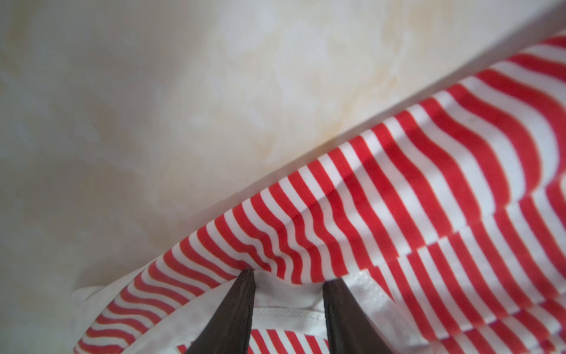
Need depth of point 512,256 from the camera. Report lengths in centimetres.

7.9 centimetres

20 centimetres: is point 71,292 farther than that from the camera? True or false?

false

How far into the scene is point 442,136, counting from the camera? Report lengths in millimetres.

70 millimetres

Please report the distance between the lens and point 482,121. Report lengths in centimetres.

6.5 centimetres

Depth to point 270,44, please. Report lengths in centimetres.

7.6 centimetres

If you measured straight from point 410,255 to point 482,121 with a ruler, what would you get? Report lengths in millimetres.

54 millimetres

